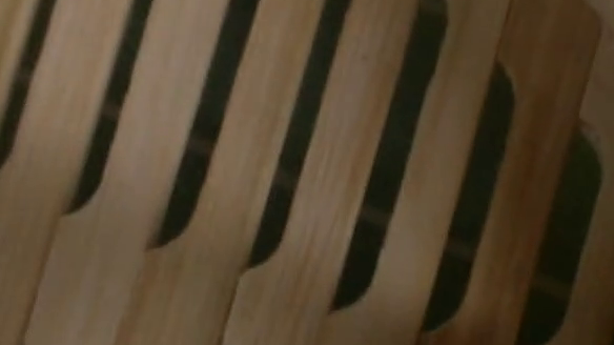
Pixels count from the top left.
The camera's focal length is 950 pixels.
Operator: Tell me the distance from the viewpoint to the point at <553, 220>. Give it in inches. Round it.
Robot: 6 inches
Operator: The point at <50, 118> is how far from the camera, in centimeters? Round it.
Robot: 16 centimeters
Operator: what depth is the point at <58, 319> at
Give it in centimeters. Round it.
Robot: 15 centimeters
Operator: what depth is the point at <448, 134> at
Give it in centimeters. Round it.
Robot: 15 centimeters
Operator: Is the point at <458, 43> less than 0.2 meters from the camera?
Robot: Yes
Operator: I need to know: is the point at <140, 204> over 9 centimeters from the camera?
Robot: Yes
